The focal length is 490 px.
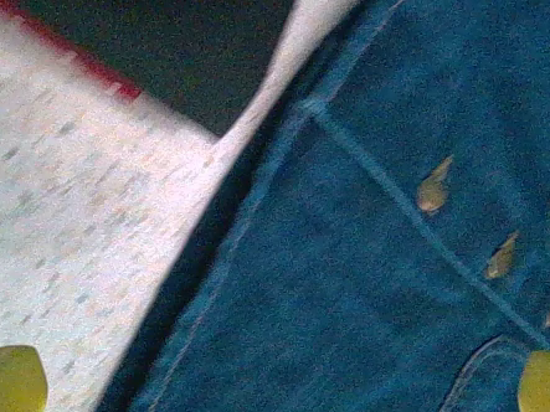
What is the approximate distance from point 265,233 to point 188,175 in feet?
0.133

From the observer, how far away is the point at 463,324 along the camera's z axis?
0.281 meters

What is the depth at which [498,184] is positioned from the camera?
0.897 ft

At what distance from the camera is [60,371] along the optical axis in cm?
17.6

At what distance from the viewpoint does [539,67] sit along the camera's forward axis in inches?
10.68

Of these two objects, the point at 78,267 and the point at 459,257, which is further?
the point at 459,257

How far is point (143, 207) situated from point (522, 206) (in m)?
0.224

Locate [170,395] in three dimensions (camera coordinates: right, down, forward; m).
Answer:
(-0.042, 0.076, 0.193)

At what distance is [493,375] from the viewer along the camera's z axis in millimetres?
304

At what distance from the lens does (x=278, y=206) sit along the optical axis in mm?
204

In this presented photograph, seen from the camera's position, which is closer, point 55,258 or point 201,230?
point 55,258

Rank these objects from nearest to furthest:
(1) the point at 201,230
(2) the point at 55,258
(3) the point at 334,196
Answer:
(2) the point at 55,258
(1) the point at 201,230
(3) the point at 334,196

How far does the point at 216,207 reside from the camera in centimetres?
19.7

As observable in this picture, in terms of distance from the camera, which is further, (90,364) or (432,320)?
(432,320)

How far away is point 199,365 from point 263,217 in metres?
0.065

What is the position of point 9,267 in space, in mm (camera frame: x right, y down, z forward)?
(-89, 21, 162)

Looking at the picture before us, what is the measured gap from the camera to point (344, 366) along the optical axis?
0.796 feet

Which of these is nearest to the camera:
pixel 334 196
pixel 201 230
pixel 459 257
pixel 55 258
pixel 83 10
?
pixel 83 10

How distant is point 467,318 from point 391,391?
0.063 meters

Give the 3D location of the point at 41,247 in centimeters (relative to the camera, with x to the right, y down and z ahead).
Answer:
(-8.0, 1.4, 16.6)

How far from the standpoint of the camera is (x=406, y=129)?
23.1cm

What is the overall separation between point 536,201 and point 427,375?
0.125 metres

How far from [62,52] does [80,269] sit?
2.97 inches
